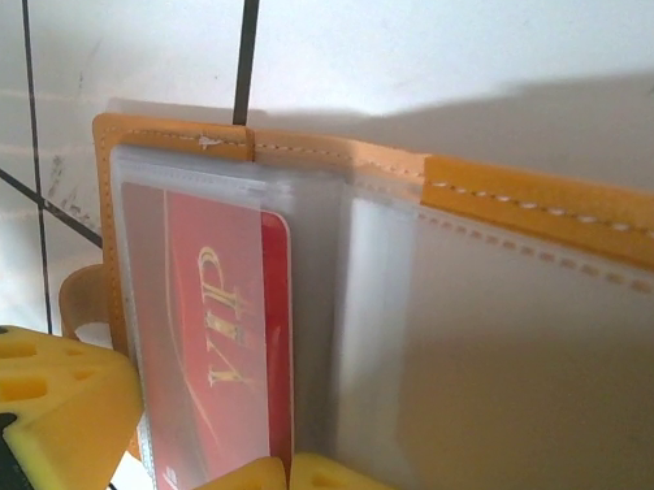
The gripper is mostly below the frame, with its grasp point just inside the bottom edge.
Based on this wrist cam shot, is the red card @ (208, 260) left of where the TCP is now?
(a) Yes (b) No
a
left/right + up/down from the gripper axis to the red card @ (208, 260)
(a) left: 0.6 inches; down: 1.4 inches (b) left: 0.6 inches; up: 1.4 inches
b
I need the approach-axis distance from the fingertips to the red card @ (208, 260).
0.7 inches
